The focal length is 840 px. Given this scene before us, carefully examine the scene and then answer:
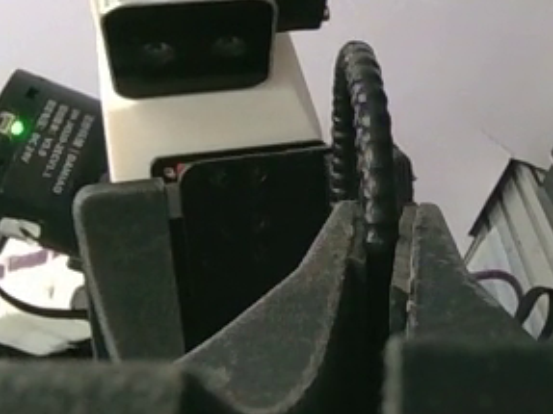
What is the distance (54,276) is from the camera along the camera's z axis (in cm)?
46.2

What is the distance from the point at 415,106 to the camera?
0.787 metres

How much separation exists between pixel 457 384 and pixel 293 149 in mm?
201

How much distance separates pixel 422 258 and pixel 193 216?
12.0 cm

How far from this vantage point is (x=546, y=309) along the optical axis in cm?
65.1

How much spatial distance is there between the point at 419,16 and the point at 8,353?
0.430m

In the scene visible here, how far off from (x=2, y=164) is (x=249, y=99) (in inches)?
4.07

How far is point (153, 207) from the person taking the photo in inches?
8.50

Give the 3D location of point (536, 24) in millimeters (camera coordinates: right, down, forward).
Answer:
(240, -168, 735)

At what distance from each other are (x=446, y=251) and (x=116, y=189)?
0.119 m

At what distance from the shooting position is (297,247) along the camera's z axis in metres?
0.231

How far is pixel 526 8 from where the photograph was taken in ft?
2.389

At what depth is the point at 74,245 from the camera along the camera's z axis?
31.3cm

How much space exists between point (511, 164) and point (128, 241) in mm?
672

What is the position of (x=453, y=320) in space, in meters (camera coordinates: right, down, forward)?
(0.019, 0.012, 0.088)

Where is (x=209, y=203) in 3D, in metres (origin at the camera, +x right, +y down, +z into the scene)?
(-0.016, -0.001, 0.224)

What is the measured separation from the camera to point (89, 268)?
214 millimetres

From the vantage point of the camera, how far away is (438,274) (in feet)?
0.336
